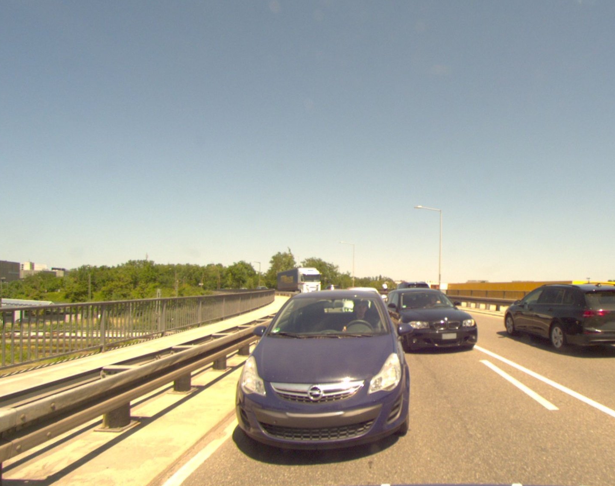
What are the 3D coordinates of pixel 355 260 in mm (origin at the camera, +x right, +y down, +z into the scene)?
(8453, 2989, 65062)

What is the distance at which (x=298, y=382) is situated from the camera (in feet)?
11.2

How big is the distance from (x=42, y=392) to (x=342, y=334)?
4.29 meters

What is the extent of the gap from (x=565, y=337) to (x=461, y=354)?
7.46 feet

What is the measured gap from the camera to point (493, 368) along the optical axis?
22.0ft

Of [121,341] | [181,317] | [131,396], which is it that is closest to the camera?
[131,396]

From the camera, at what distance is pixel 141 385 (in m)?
3.97

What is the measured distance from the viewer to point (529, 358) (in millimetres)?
7387

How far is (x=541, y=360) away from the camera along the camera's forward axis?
7098 millimetres

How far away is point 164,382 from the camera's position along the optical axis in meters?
4.39

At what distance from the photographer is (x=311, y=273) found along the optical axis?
52.9 m

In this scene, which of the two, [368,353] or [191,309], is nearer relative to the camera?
[368,353]

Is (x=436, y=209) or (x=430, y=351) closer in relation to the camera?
(x=430, y=351)

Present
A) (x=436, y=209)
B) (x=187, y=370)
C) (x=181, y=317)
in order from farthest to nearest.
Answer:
(x=436, y=209) > (x=181, y=317) > (x=187, y=370)

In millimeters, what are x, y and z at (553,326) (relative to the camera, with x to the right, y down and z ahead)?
(5343, 1776, 7443)

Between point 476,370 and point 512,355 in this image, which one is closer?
point 476,370

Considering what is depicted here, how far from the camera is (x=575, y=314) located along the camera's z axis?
680cm

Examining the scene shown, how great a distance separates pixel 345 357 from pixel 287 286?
196 ft

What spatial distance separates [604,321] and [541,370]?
4.62ft

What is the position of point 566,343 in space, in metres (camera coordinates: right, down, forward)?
(5.22, 1.98, 6.83)

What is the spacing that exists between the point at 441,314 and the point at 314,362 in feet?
18.6

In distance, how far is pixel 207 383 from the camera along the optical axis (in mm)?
6404

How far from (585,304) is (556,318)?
0.84 meters
